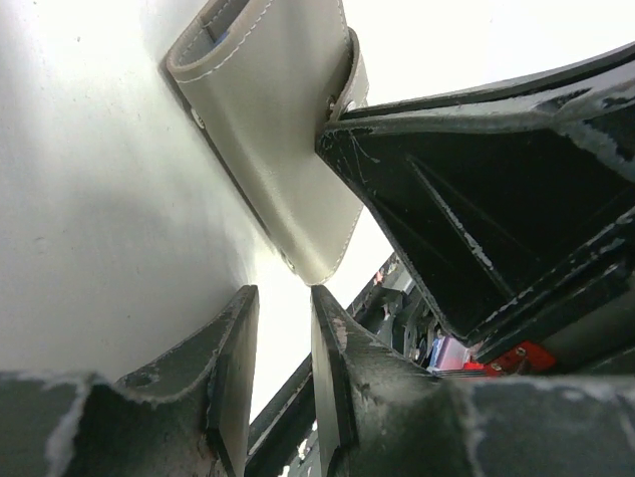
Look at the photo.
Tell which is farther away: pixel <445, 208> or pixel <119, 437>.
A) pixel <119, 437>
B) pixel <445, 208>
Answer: B
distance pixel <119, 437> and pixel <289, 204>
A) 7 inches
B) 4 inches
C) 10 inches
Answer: B
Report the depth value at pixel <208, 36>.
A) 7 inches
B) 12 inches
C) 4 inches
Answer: C
